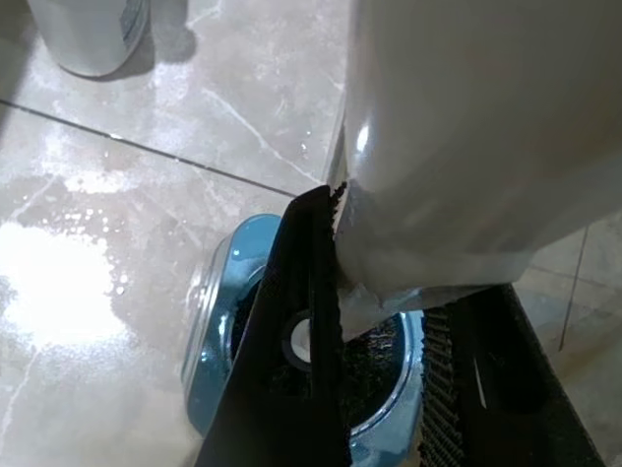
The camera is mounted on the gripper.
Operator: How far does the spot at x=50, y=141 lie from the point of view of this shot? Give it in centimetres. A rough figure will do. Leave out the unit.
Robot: 40
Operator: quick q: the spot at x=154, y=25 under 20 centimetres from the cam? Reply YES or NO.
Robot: NO
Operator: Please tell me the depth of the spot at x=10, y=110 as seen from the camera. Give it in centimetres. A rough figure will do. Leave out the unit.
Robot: 40
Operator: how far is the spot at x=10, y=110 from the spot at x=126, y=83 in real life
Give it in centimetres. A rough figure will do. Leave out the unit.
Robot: 7
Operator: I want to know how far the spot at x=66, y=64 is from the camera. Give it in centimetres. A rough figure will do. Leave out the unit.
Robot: 40
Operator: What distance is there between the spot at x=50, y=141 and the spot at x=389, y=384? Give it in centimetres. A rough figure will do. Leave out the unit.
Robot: 27
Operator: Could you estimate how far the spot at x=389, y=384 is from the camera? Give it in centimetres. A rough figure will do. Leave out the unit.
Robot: 26
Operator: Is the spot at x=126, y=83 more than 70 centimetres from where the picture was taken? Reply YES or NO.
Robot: NO
